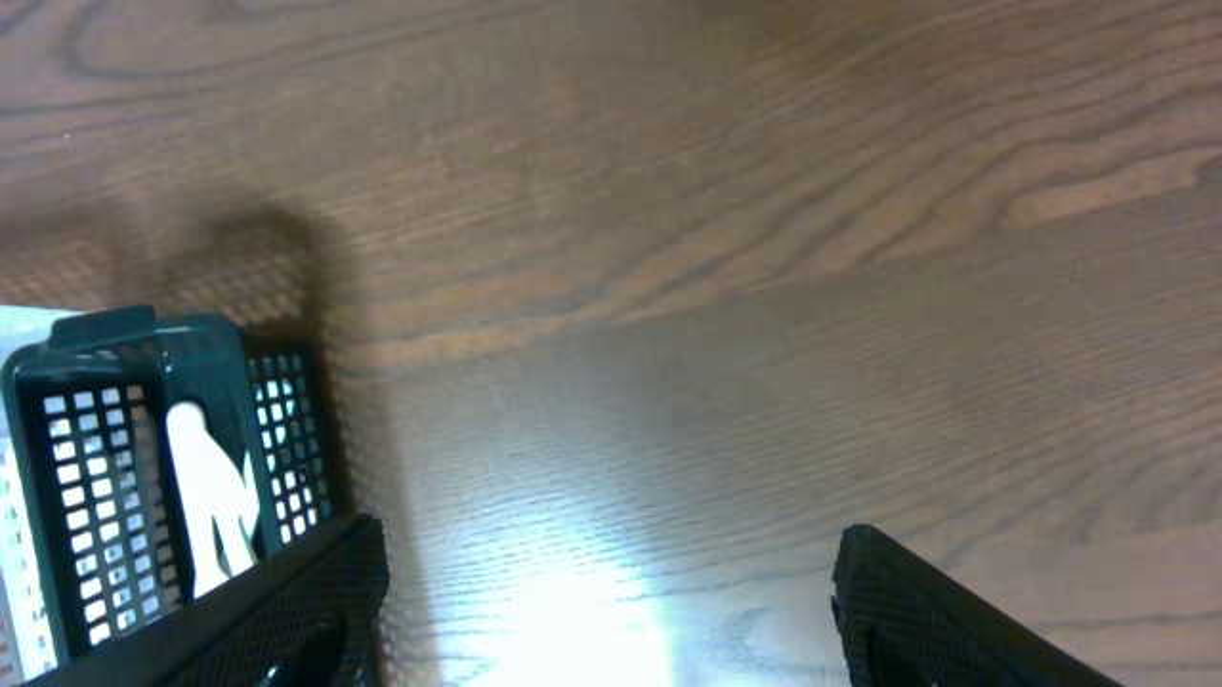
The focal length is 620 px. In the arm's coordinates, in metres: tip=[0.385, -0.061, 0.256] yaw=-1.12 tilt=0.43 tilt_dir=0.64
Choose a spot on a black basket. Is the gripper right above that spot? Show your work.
Black basket: pixel (96, 382)
Going straight down, the gripper lands at: (647, 396)
Gap right in the image ~ -0.308 m
Gap up in the image ~ 0.009 m
Image right, in the arm's axes = (cos(yaw), sin(yaw)) = (cos(-1.12), sin(-1.12)) = (0.436, -0.900)
Image up, in the arm's axes = (-sin(yaw), cos(yaw)) = (0.900, 0.436)
Move = gap right * image right + gap up * image up = -0.308 * (0.436, -0.900) + 0.009 * (0.900, 0.436) = (-0.126, 0.281) m
Target = tip + move = (0.385, -0.061) + (-0.126, 0.281) = (0.259, 0.220) m
Length of the move = sqrt((-0.126)**2 + 0.281**2) = 0.308 m
Lined up (within 0.02 m)? 0.308 >= 0.02, so no
